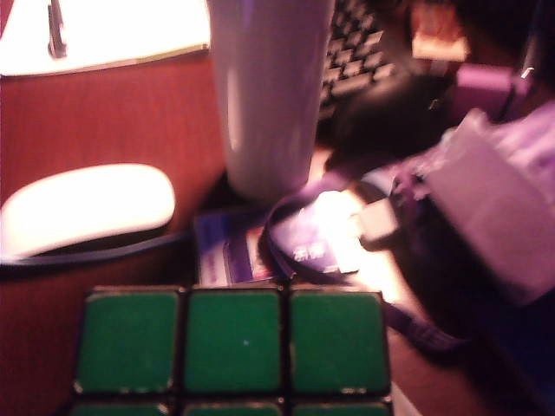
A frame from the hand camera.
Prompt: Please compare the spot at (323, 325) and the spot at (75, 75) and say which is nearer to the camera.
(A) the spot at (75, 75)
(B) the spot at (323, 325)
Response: B

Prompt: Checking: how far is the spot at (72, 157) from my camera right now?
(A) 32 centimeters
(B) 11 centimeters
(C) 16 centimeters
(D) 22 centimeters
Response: A

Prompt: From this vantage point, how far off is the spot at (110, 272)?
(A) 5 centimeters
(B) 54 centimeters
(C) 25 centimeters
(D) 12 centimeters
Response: C

